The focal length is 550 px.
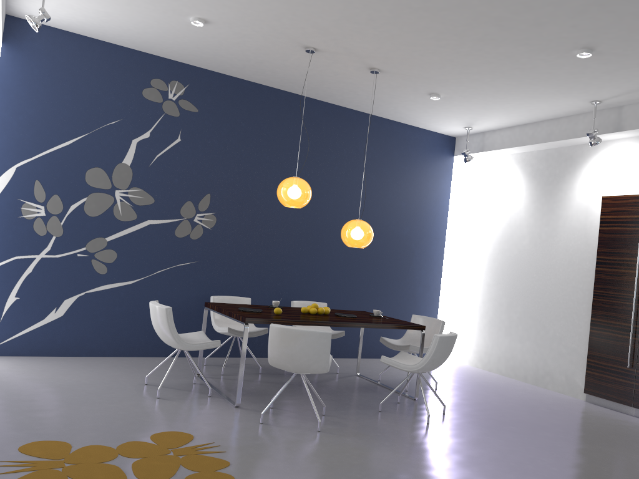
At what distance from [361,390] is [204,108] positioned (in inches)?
149

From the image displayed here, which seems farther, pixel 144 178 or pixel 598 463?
pixel 144 178

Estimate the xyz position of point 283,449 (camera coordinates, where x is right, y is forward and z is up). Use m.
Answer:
(-0.25, 3.90, -1.48)

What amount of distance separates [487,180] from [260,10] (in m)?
4.85

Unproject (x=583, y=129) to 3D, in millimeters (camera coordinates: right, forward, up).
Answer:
(3244, 6810, 1355)

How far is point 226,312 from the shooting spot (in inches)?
205

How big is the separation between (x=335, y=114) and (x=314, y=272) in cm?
220

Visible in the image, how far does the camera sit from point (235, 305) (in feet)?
19.0

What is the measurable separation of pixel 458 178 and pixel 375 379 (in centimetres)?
393

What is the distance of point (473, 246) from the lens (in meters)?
8.58

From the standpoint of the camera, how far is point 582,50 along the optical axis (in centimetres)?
498

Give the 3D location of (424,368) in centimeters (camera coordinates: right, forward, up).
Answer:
(95, 503, -117)

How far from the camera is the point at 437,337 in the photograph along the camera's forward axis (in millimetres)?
4968

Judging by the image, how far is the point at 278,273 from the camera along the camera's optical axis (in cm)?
727

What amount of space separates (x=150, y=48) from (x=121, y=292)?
2.77 metres

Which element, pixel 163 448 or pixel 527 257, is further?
pixel 527 257

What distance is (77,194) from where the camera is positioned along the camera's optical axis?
604cm

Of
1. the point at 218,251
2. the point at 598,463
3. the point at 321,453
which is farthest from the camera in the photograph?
the point at 218,251

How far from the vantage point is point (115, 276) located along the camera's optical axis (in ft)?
20.5

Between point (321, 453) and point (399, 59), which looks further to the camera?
point (399, 59)

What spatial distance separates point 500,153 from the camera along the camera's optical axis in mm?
8159

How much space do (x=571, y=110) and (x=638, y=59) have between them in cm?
168

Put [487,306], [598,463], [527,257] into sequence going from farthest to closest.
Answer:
[487,306], [527,257], [598,463]
